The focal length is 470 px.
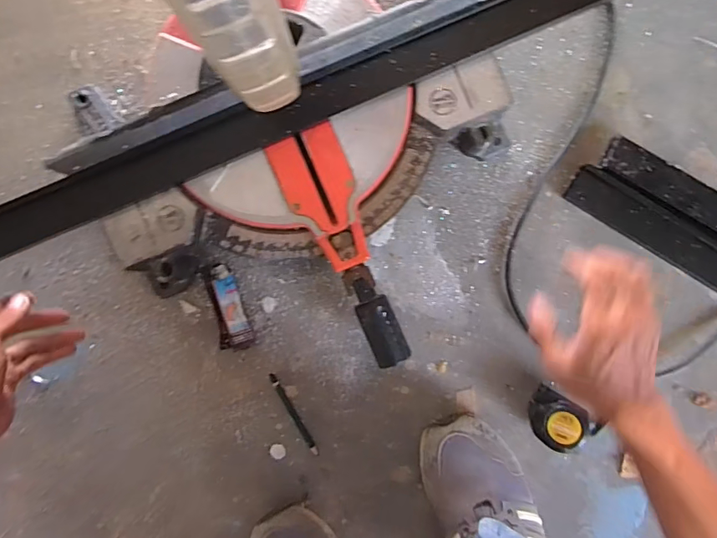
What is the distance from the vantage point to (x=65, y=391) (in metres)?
0.561

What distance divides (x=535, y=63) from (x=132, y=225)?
1.604 ft

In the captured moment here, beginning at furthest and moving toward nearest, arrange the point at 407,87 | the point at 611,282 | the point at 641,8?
the point at 641,8
the point at 407,87
the point at 611,282

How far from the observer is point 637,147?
0.539m

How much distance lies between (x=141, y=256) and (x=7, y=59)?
295 millimetres

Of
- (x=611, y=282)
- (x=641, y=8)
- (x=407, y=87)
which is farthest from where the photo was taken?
(x=641, y=8)

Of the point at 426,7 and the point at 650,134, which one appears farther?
the point at 650,134

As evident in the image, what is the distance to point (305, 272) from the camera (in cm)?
55.8

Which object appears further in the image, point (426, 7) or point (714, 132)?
point (714, 132)

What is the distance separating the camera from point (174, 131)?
1.490 feet

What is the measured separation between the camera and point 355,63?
0.454m

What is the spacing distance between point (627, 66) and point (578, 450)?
0.463m

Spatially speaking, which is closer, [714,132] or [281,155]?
[281,155]

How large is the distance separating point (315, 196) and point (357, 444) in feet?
0.987

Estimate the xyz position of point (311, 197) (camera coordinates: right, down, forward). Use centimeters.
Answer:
(-4.9, -7.4, 48.2)

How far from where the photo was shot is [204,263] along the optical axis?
0.551m

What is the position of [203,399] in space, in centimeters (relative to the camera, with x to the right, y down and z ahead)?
(-18.2, 15.3, 56.1)

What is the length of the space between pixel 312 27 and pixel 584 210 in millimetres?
367

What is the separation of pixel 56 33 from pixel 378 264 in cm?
45.6

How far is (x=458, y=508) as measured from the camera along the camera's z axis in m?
0.509

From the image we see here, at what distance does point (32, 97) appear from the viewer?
0.544 m

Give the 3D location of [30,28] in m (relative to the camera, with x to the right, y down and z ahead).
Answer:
(-0.376, -0.276, 0.533)

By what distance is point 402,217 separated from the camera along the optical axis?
553mm
